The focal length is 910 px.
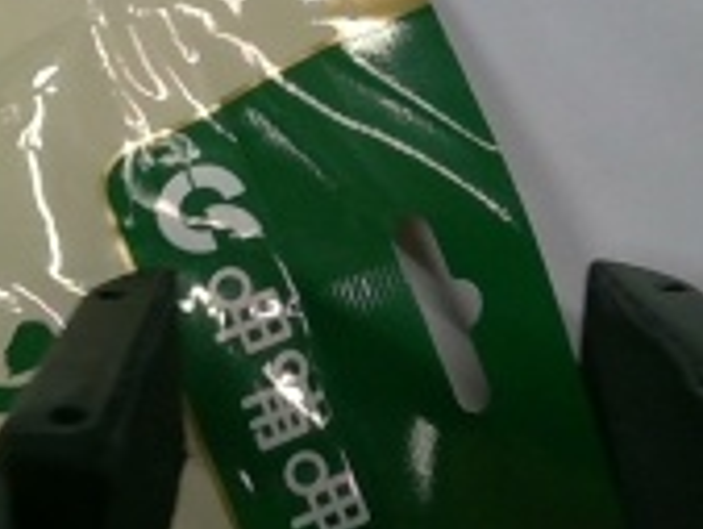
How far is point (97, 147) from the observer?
0.390 ft

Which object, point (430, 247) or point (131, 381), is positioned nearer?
point (131, 381)

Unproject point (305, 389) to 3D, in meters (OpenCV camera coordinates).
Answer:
(-0.006, 0.015, 0.112)

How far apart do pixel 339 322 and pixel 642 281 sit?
0.037 metres

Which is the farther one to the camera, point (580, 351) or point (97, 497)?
point (580, 351)

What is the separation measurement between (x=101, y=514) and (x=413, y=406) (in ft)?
0.172

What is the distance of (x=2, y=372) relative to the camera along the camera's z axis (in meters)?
0.117

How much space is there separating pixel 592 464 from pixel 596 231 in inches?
1.13

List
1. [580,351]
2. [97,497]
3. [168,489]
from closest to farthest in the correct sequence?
[97,497] < [168,489] < [580,351]

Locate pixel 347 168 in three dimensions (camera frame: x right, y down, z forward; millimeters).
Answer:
(-1, -12, 113)

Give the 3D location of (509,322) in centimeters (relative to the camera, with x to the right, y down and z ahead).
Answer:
(1.9, 0.7, 11.1)

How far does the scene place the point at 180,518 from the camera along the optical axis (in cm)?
11.3

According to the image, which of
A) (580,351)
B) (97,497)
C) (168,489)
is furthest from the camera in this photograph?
(580,351)

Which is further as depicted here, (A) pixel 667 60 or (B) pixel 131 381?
(A) pixel 667 60

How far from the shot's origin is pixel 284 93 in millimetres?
115

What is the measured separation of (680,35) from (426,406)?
0.055 m

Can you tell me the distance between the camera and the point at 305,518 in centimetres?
11.1

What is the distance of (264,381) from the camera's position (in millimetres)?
112

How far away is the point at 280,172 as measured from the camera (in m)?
0.114

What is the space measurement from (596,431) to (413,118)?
0.141ft

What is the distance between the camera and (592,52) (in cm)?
11.5

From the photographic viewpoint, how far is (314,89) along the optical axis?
115 mm

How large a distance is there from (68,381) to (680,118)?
0.081 m
